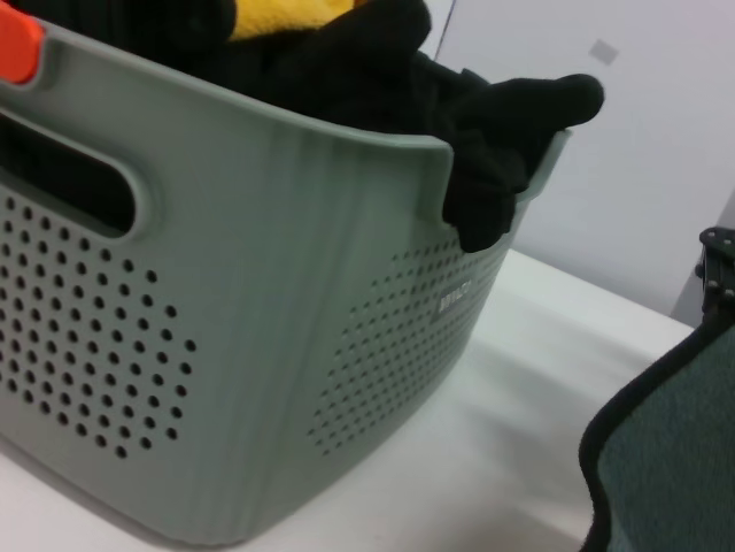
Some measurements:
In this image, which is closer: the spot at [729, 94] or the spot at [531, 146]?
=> the spot at [531, 146]
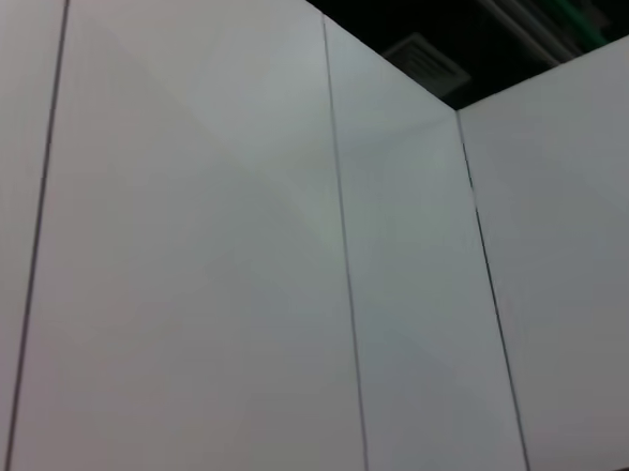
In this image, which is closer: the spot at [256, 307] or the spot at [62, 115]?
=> the spot at [62, 115]
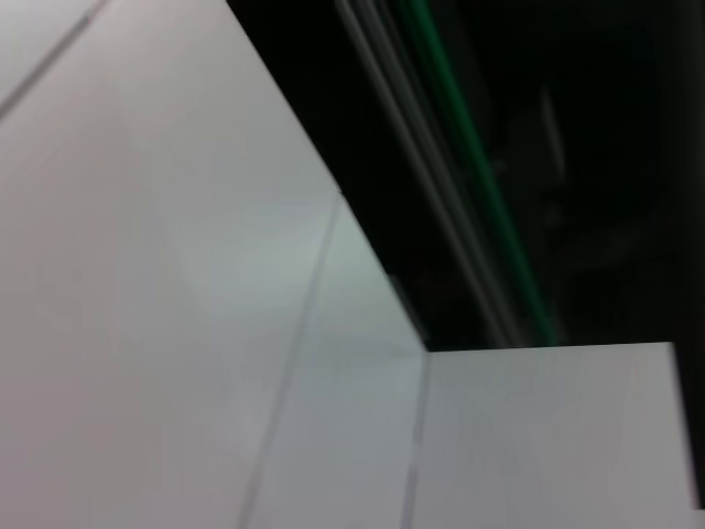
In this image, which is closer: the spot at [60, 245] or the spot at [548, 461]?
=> the spot at [60, 245]
